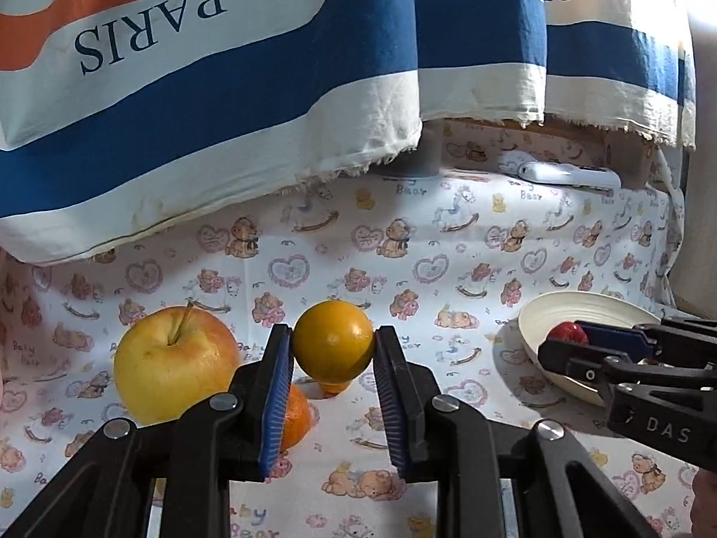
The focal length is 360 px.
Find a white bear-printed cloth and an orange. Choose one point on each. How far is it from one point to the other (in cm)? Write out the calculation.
White bear-printed cloth: pixel (442, 259), depth: about 32.4 cm
Orange: pixel (332, 338), depth: about 10.8 cm
Gap across the image: about 10.6 cm
Depth gap = 32.4 - 10.8 = 21.6 cm
Total distance = sqrt(gap across the image^2 + depth gap^2) = sqrt(10.6^2 + 21.6^2) = 24.1 cm
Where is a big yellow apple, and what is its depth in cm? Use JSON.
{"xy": [177, 357], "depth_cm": 18.5}
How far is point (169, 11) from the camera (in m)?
0.207
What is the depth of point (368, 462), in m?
0.191
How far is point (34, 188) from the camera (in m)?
0.201
